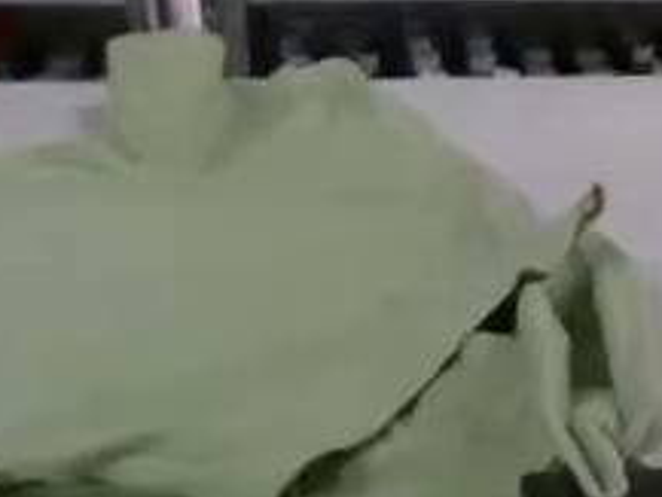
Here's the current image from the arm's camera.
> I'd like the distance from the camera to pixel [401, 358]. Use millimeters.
341 mm
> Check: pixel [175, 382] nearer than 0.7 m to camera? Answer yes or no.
yes
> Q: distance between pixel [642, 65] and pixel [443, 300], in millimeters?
971 mm
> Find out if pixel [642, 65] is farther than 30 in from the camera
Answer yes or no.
yes
